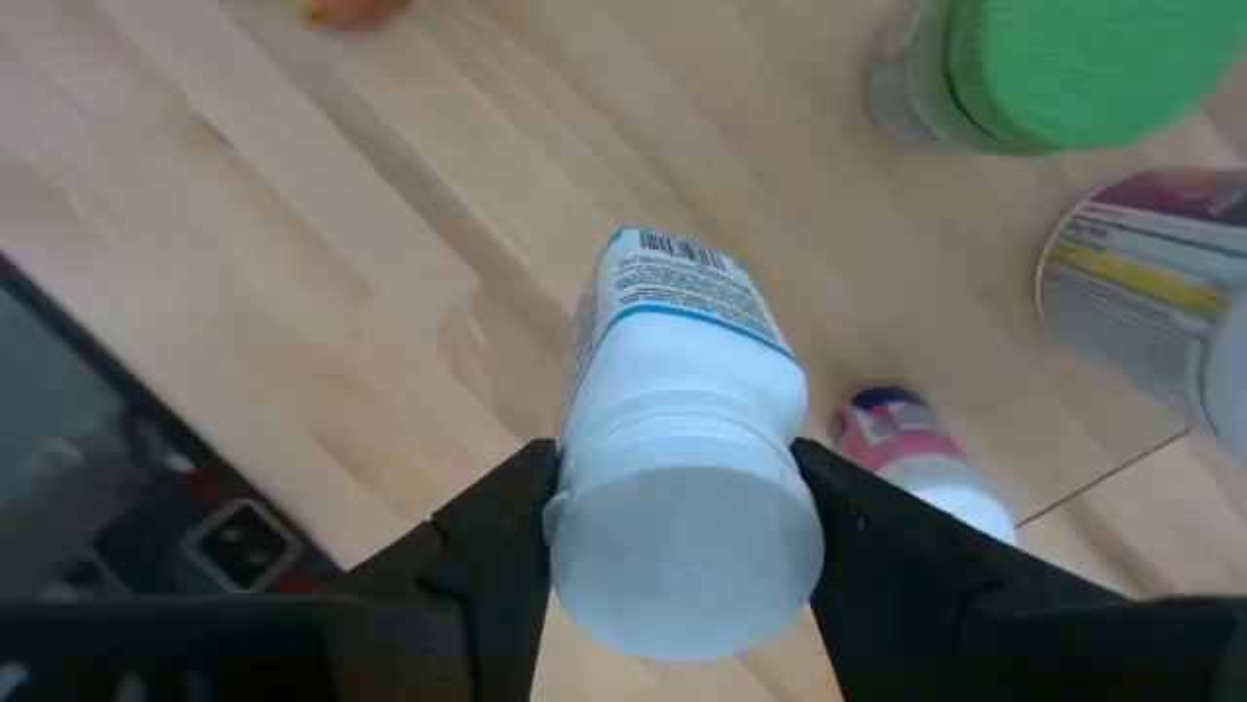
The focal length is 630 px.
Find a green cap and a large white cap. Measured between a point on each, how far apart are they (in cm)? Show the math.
Green cap: at (1076, 71), depth: about 11.3 cm
Large white cap: at (686, 539), depth: about 8.6 cm
Offset across the image: about 10.6 cm
Depth offset = 11.3 - 8.6 = 2.7 cm
Total distance = sqrt(offset across the image^2 + depth offset^2) = sqrt(10.6^2 + 2.7^2) = 10.9 cm
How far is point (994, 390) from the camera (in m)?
0.23
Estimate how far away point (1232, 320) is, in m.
0.13
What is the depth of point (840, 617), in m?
0.09
